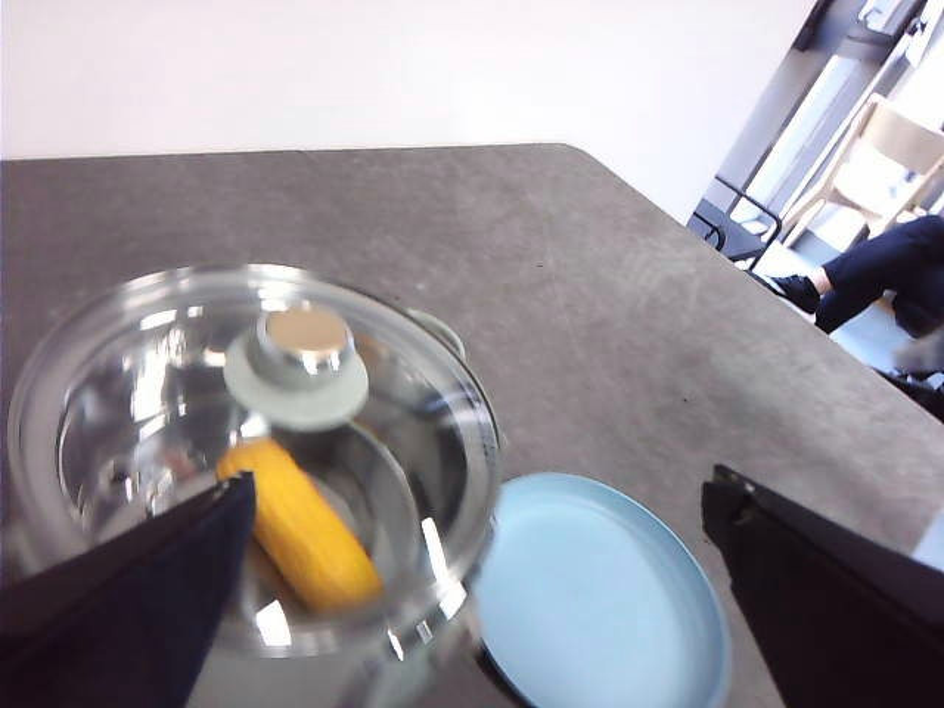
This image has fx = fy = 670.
(1) Is the lid seen at (188, 362) less than 0.19 metres from the gripper's fingertips?
1: No 2: Yes
Solution: 1
(2) From the wrist camera, does the plate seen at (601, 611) show up left or right of the gripper?
1: left 2: right
Solution: 2
(3) How much reach is still needed along the approach axis to get level with the plate?
1: 1.024 metres 2: 0.272 metres 3: 0.658 metres 4: 0.423 metres
Solution: 2
